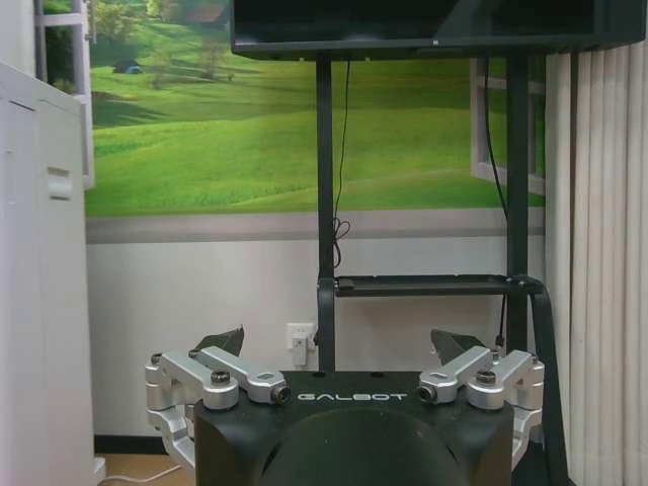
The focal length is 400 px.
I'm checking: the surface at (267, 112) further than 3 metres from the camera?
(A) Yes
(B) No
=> (B)
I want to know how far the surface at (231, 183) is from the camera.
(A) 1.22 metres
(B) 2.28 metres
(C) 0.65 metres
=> (A)
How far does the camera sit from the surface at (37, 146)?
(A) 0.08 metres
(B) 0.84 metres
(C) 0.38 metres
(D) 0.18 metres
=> (B)
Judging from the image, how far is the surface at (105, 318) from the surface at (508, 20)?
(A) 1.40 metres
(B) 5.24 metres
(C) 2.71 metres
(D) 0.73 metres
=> (A)
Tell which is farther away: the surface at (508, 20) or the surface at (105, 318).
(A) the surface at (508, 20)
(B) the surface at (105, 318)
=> (B)
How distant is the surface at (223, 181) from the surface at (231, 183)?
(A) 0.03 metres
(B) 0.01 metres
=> (A)
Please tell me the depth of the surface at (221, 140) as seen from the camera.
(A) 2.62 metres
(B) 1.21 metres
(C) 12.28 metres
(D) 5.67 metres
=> (B)
